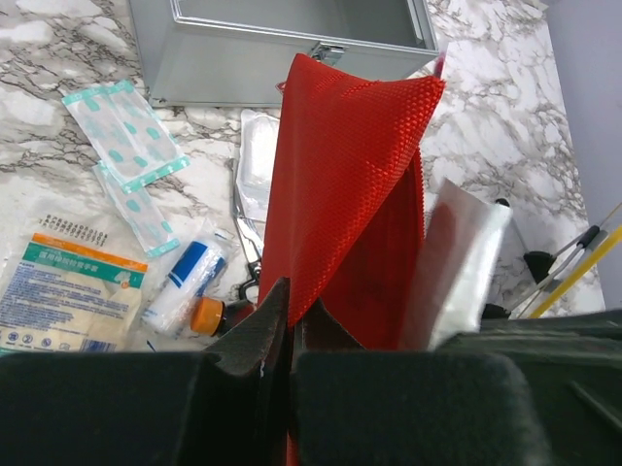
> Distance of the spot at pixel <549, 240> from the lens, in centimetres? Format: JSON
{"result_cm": 64.0}
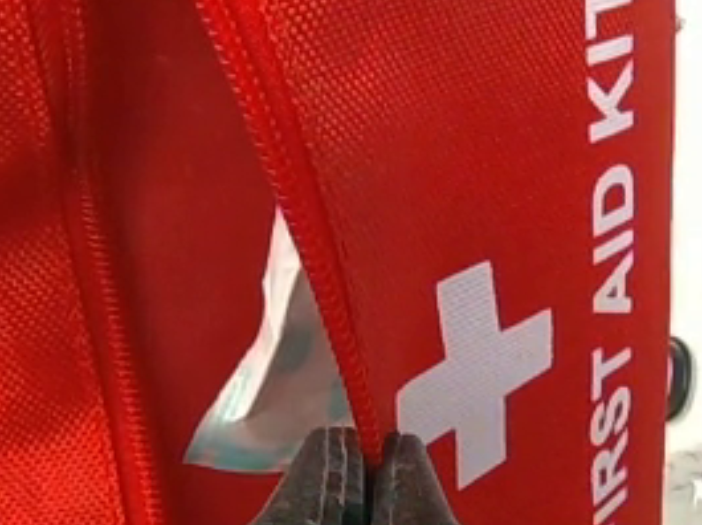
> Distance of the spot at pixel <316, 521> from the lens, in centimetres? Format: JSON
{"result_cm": 10.4}
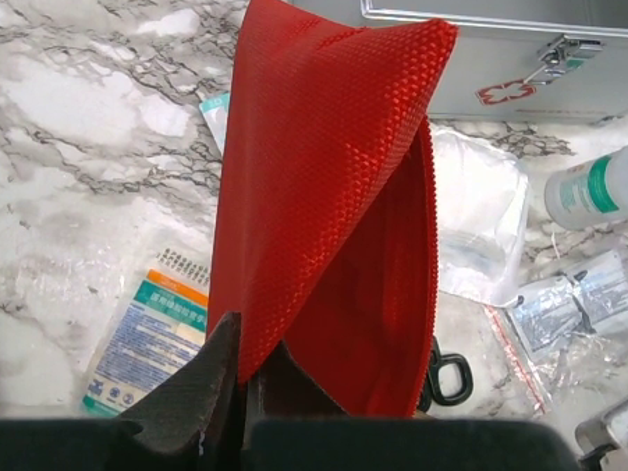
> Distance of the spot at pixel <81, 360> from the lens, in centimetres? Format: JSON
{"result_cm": 30.0}
